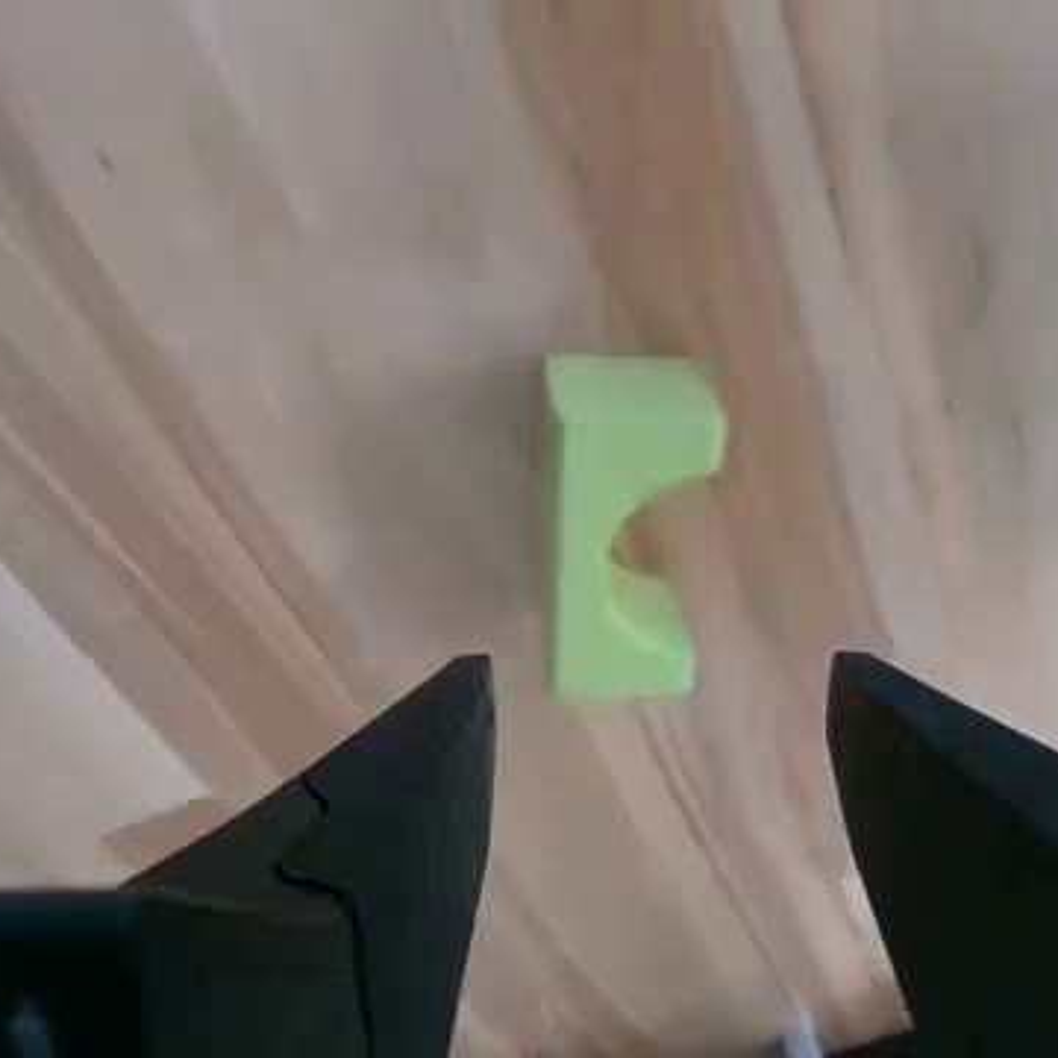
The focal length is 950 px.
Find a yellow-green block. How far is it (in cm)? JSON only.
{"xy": [639, 424], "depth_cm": 15.7}
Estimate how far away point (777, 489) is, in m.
0.205
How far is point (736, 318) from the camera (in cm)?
18.3
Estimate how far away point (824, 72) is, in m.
0.162
